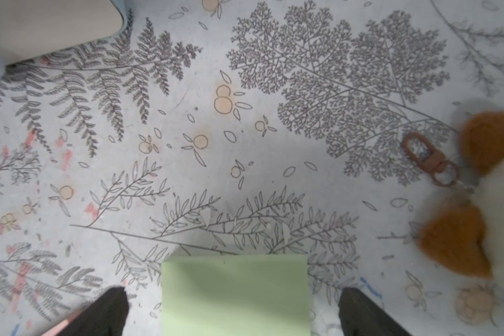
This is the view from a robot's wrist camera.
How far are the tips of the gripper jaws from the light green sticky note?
24 mm
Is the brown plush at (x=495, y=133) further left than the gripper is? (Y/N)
N
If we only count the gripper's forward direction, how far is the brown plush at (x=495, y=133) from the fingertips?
40 mm
